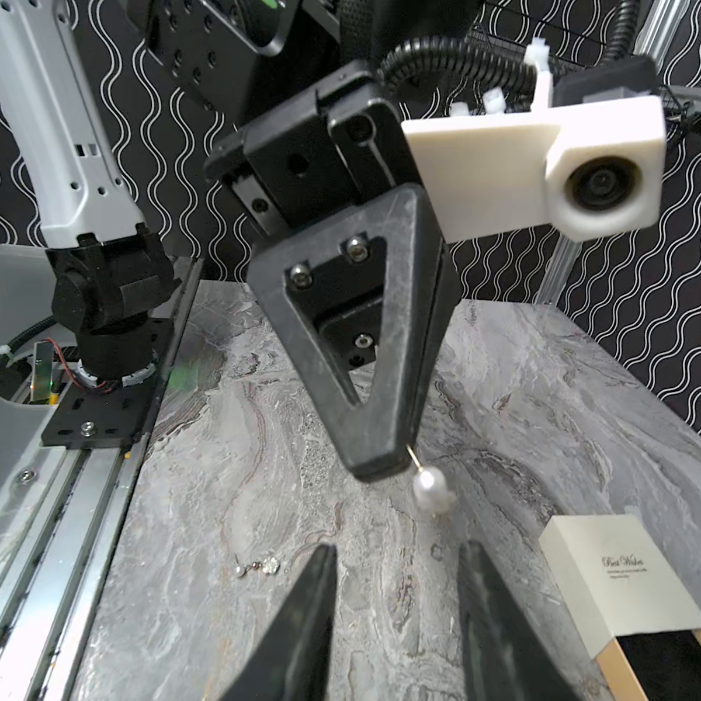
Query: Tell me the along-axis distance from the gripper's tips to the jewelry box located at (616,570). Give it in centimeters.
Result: 15.1
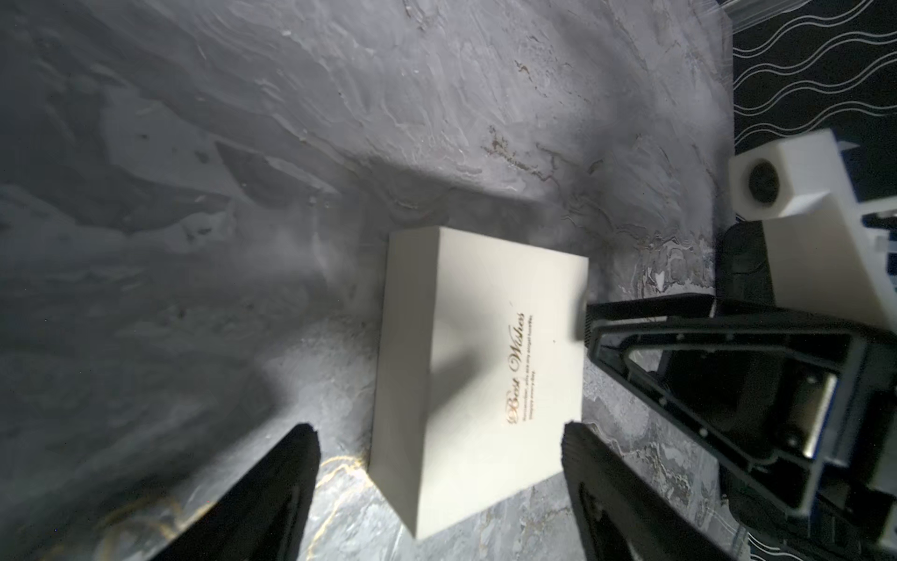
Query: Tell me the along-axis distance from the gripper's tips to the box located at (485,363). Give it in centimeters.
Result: 2.4
